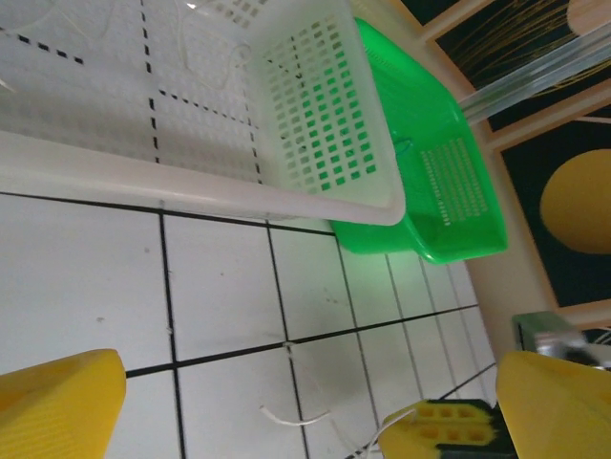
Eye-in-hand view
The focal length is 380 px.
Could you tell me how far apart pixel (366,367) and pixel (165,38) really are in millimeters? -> 343 millimetres
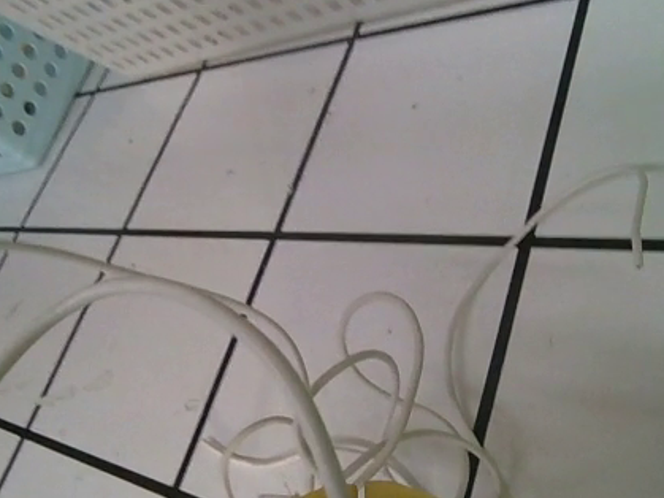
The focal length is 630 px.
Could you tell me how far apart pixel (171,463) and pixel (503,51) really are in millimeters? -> 187 millimetres
